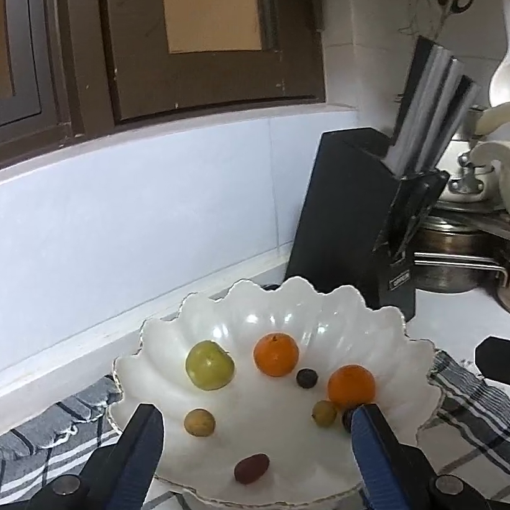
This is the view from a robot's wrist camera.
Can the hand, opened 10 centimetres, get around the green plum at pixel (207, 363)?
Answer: Yes.
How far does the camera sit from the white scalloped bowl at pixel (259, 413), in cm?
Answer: Somewhere near 35.4 centimetres.
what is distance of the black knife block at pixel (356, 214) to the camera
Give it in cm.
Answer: About 37.7 centimetres.
